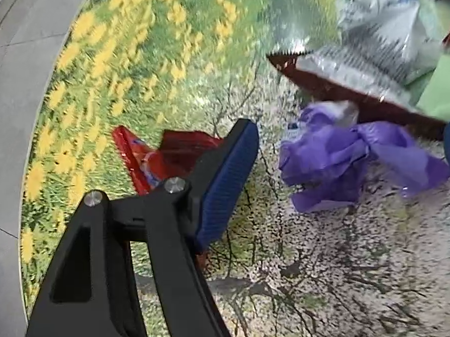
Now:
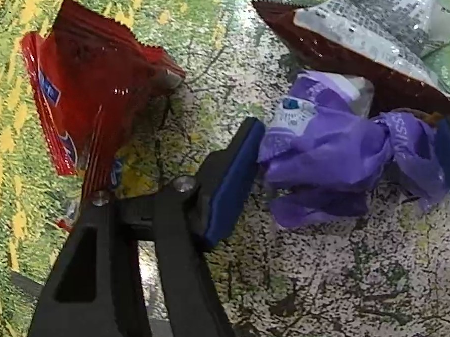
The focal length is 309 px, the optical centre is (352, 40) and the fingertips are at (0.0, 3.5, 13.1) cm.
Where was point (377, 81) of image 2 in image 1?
[360, 104]
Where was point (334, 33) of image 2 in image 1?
[324, 72]
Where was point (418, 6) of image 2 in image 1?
[400, 42]
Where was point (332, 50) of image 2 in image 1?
[325, 85]
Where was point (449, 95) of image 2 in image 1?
[414, 111]
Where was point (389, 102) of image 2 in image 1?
[370, 117]
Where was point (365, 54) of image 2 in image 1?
[347, 86]
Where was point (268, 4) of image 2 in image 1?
[277, 56]
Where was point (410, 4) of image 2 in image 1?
[393, 41]
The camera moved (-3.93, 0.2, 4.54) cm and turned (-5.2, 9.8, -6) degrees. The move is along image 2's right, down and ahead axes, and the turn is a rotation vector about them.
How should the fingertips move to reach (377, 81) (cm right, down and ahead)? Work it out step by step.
Match in image 1: (360, 104)
Lens distortion: small
Corrected for the turn = (360, 104) rotated by (5.2, -9.8, 6) degrees = (302, 73)
Parallax in x = 302 - 377 = -75 px
Pixels from centre = 302 - 352 = -50 px
Depth = (focal length × move right - pixels from centre × move ahead) / parallax = (309 × (-3.93) - (-50) × 4.54) / (-75) = (-1214.37 - (-227)) / (-75) = -987.37 / (-75) = 13.2 cm
Right of the camera = (x - centre x) × depth / focal length = (377 - 352) × 13.2 / 309 = 1.1 cm
Down from the camera = (y - centre y) × depth / focal length = (81 - 40) × 13.2 / 309 = 1.8 cm
From the fingertips = (right, down, depth) - fingertips = (1.1, 1.8, 13.2) - (0.0, 3.5, 13.1) = (1.1, -1.7, 0.1) cm
Between the fingers? maybe
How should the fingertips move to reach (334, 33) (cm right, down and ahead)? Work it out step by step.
Match in image 1: (324, 72)
Lens distortion: small
Corrected for the turn = (324, 72) rotated by (5.2, -9.8, 6) degrees = (268, 38)
Parallax in x = 268 - 334 = -66 px
Pixels from centre = 268 - 352 = -84 px
Depth = (focal length × move right - pixels from centre × move ahead) / parallax = (309 × (-3.93) - (-84) × 4.54) / (-66) = (-1214.37 - (-381.36)) / (-66) = -833.01 / (-66) = 12.6 cm
Right of the camera = (x - centre x) × depth / focal length = (334 - 352) × 12.6 / 309 = -0.7 cm
Down from the camera = (y - centre y) × depth / focal length = (33 - 40) × 12.6 / 309 = -0.3 cm
From the fingertips = (right, down, depth) - fingertips = (-0.7, -0.3, 12.6) - (0.0, 3.5, 13.1) = (-0.7, -3.8, -0.5) cm
Between the fingers? no
